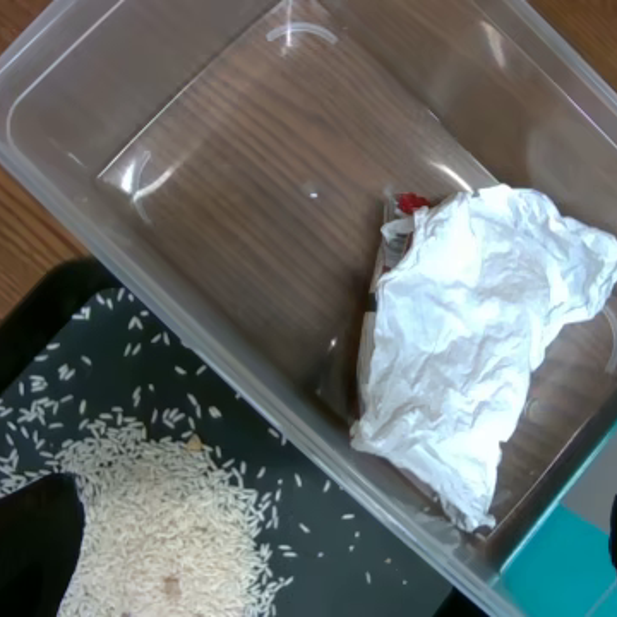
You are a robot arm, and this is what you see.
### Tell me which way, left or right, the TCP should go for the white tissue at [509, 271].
right

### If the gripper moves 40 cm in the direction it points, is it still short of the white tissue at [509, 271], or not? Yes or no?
no

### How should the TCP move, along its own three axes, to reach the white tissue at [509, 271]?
right 8.0 cm, down 3.2 cm, forward 18.6 cm

